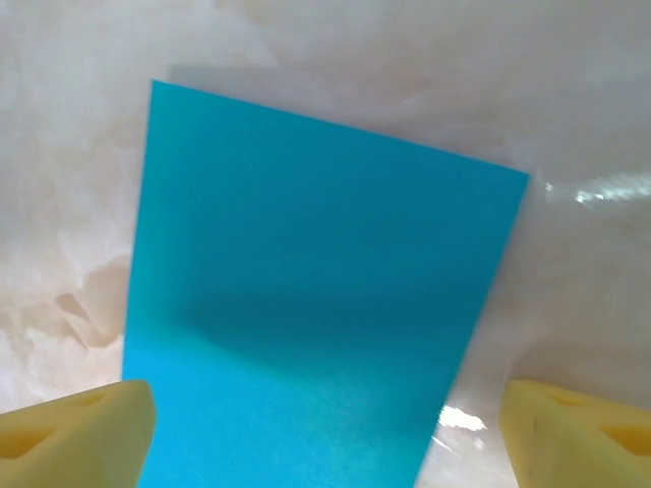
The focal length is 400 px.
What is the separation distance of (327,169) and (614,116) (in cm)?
6.1

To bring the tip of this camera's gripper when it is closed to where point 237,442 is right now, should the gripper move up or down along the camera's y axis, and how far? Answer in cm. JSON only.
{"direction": "down", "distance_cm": 2.5}

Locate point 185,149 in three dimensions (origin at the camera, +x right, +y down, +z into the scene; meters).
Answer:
(-0.039, -0.027, 0.109)

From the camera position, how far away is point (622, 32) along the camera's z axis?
0.250 ft

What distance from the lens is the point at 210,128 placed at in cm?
10.6

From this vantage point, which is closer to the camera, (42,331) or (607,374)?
(607,374)

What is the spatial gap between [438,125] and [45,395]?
0.165m

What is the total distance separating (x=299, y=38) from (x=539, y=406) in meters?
0.096

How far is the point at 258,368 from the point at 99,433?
4.8 cm

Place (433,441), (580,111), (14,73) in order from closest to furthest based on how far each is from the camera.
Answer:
(580,111) → (433,441) → (14,73)

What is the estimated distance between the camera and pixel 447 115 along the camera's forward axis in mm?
88

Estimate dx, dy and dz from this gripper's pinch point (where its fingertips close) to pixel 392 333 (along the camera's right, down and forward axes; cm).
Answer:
(1.6, -1.4, 0.8)

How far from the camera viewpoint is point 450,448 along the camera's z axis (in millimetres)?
102

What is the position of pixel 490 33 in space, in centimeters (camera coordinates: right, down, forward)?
(3.4, -4.5, 8.3)

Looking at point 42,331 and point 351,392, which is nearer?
point 351,392

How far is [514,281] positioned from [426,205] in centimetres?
2.6

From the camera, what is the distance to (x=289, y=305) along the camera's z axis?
0.356ft

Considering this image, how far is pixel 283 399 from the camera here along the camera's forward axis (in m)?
0.115

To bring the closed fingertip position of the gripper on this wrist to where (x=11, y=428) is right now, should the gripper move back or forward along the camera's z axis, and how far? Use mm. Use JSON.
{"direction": "back", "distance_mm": 24}

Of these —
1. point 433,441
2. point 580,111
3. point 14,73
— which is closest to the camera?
point 580,111

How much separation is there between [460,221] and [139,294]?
9.7 cm

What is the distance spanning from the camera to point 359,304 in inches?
4.03

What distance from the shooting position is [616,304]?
0.084 m

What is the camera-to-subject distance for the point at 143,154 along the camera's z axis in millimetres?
114

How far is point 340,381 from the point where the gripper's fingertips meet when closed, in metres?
0.015

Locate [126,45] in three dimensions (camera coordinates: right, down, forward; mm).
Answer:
(-55, -56, 109)
